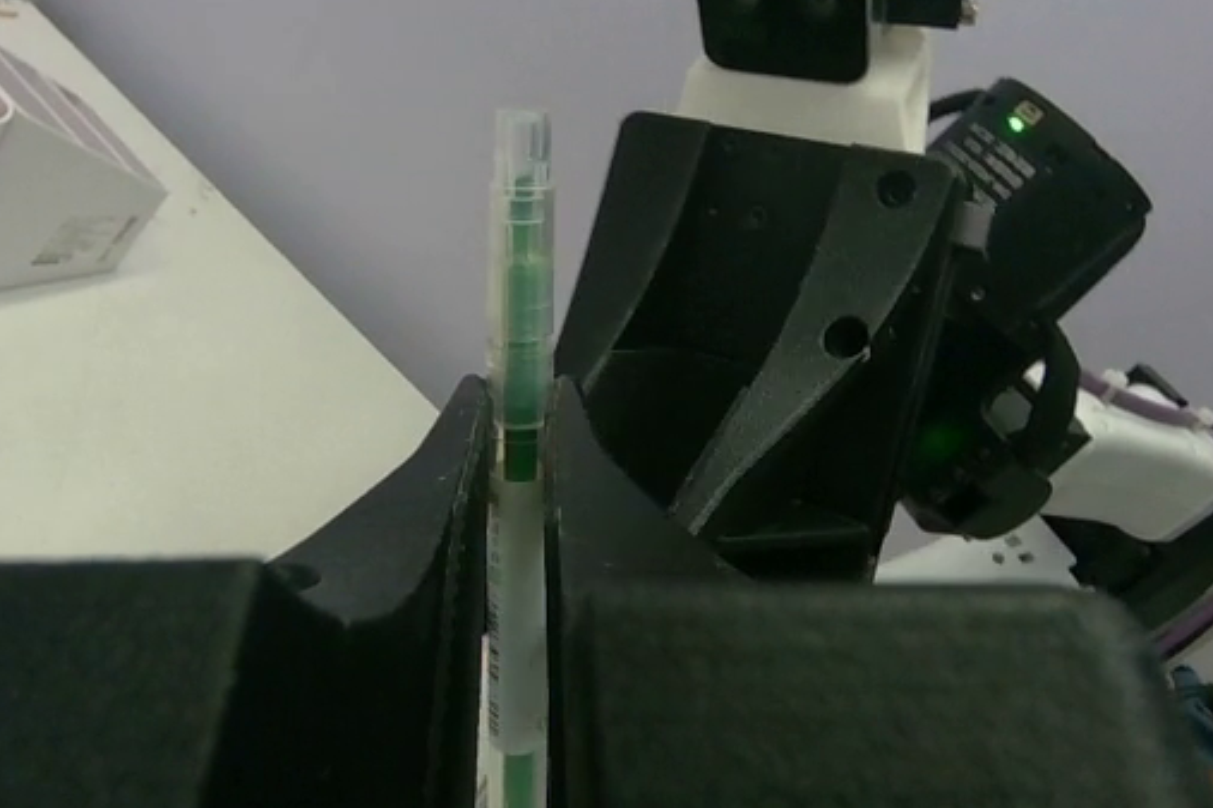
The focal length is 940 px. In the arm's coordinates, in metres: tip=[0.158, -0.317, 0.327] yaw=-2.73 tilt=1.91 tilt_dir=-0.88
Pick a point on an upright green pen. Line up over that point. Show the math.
Upright green pen: at (521, 339)
Going straight down, the gripper lands at: (514, 446)
Gap right in the picture ≈ -0.010 m
Gap up in the picture ≈ -0.001 m
Picture right, in the arm's axes = (cos(yaw), sin(yaw)) = (cos(-2.73), sin(-2.73)) = (-0.916, -0.400)
Picture up, in the arm's axes = (-sin(yaw), cos(yaw)) = (0.400, -0.916)
Move = gap right × picture right + gap up × picture up = -0.010 × (-0.916, -0.400) + (-0.001) × (0.400, -0.916) = (0.009, 0.005) m
New position = tip + move = (0.158, -0.317) + (0.009, 0.005) = (0.167, -0.312) m
Distance to move = √(0.009² + 0.005²) = 0.010 m
Lined up to begin with (within 0.02 m)? 0.010 < 0.02, so yes
